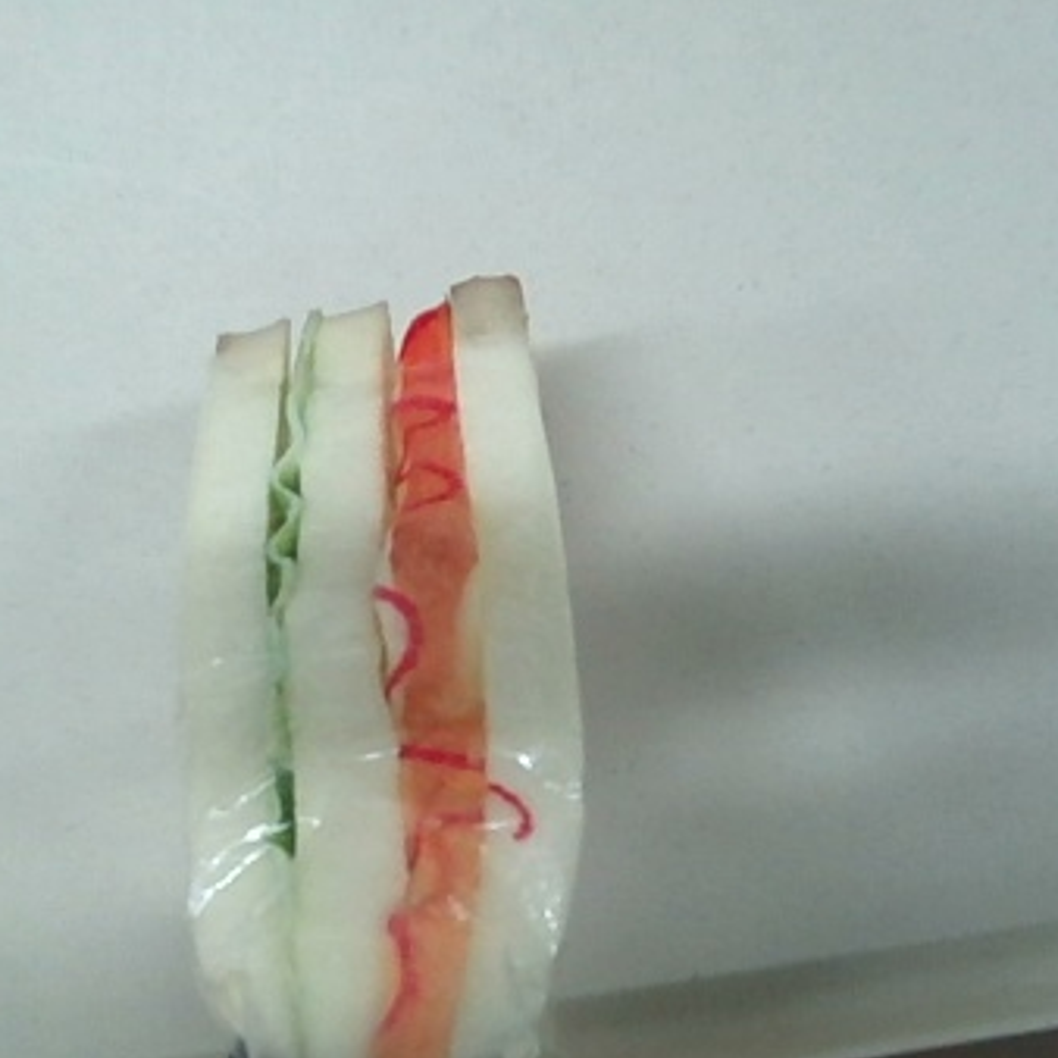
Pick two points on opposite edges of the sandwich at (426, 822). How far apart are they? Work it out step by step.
Real size ≈ 4.2 cm
Edge pixels: (193, 830), (581, 818)
Size in pixels = sqrt((581 - 193)^2 + (830 - 818)^2) = 388 px
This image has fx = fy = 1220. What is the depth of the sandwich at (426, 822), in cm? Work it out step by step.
Depth = focal length * real size / size in pixels = 1220 * 4.2 / 388 = 13.2 cm
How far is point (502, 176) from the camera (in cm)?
22.6
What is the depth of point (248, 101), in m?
0.223
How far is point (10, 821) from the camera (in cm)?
25.3
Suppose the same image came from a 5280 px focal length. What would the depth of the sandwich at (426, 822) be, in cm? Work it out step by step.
Depth = focal length * real size / size in pixels = 5280 * 4.2 / 388 = 57.2 cm
